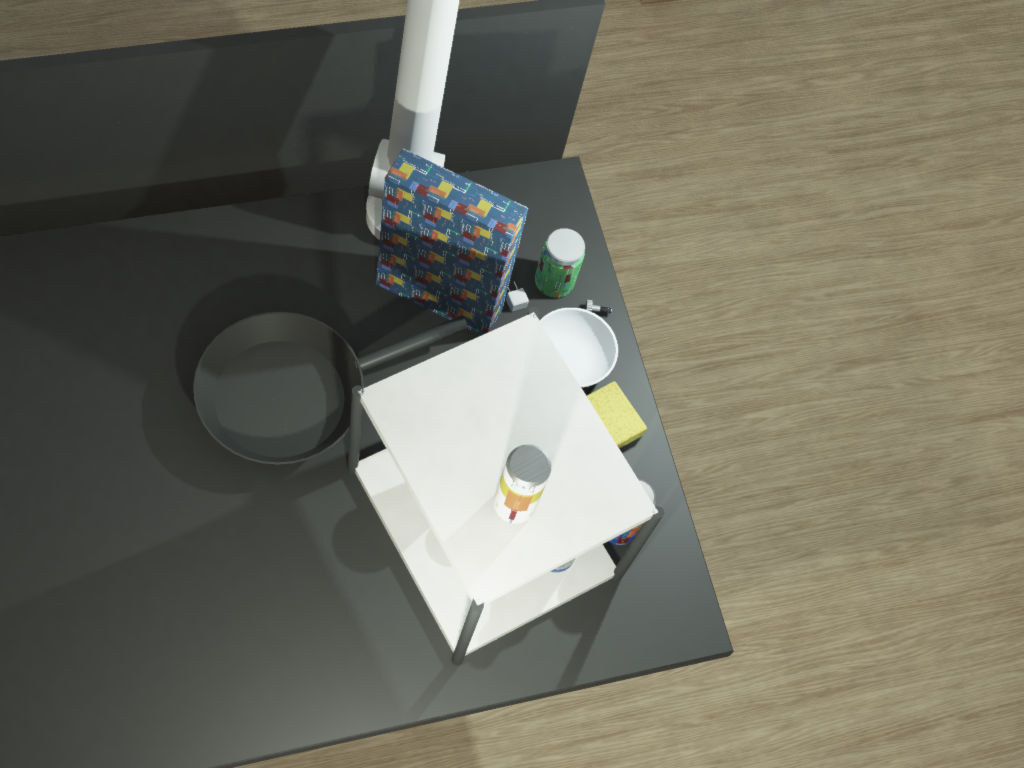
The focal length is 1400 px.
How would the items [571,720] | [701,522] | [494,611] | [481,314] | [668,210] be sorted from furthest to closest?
1. [668,210]
2. [701,522]
3. [571,720]
4. [481,314]
5. [494,611]

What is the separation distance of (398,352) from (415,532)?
26.6 cm

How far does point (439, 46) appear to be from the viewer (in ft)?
6.06

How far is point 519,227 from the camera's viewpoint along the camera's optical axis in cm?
188.5

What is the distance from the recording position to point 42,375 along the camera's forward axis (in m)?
2.00

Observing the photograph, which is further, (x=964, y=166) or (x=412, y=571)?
(x=964, y=166)

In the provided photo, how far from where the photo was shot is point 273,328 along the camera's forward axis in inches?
80.93

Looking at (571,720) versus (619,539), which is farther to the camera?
(571,720)

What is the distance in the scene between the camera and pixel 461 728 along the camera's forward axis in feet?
8.80

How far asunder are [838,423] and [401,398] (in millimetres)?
1558

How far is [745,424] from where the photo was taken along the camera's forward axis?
9.970ft

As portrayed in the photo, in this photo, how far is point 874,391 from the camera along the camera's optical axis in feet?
10.22

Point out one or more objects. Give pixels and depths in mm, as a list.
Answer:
- jar [560,262]: 2069 mm
- pan [287,384]: 2042 mm

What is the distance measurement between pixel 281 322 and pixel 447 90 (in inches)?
17.62

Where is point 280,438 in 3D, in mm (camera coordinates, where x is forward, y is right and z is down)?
(2005, -332, 78)

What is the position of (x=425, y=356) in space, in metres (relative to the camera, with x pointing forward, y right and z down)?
(2.094, -0.129, -0.041)

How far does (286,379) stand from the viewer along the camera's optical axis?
2.04m

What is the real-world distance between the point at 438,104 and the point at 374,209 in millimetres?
262
